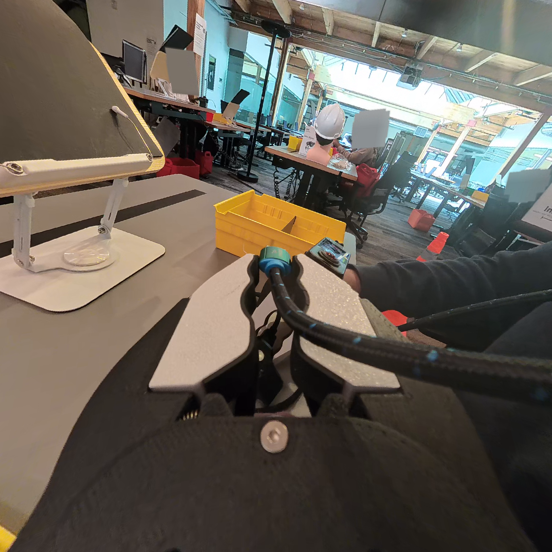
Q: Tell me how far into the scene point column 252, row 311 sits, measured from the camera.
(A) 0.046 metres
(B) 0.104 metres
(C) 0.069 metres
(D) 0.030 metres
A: B
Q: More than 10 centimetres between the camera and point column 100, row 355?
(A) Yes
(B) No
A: A
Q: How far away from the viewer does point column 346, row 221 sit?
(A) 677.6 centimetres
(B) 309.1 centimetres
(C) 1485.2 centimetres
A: B
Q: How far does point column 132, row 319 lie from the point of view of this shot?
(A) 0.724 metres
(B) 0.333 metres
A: B
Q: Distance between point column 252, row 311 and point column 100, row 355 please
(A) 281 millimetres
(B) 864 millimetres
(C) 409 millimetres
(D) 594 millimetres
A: A
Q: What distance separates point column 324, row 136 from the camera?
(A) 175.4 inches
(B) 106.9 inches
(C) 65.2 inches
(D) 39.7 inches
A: C
